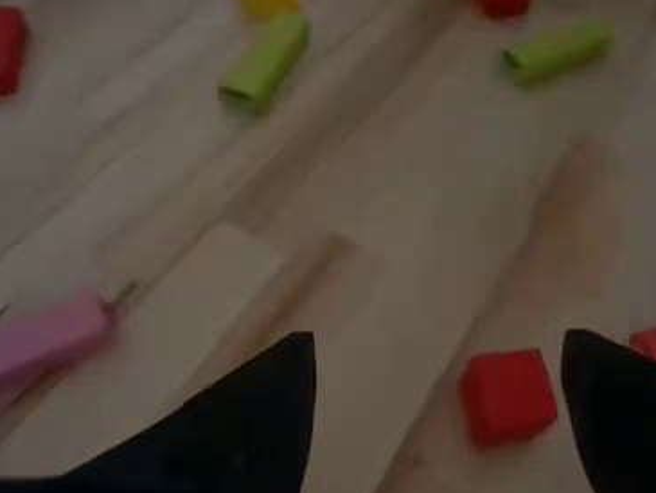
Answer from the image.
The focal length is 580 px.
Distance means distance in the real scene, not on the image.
| distance between the point at (115, 340) and the point at (101, 411) | 3.2cm |
| the point at (243, 211) depth estimate | 30.9cm |
| range to the point at (245, 315) | 27.7cm |
| camera range to the point at (115, 340) | 27.1cm |
| direct distance the point at (245, 315)–the point at (320, 54) | 18.4cm |
| proximity winner the point at (475, 295) vs the point at (320, 54) | The point at (475, 295) |
